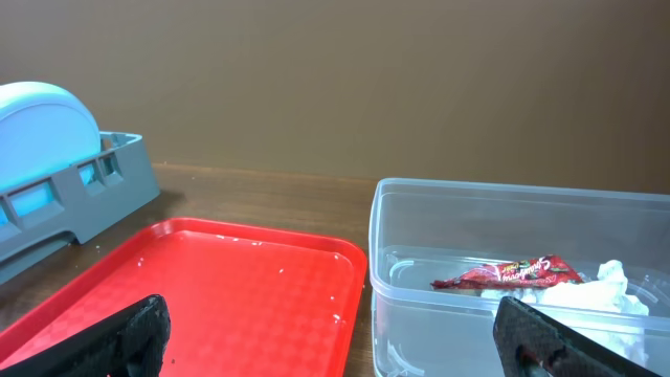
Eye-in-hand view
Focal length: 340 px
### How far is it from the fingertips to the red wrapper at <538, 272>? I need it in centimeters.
33.1

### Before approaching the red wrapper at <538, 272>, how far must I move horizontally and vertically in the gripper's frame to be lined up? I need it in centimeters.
21.0 to the right, then 15.1 down

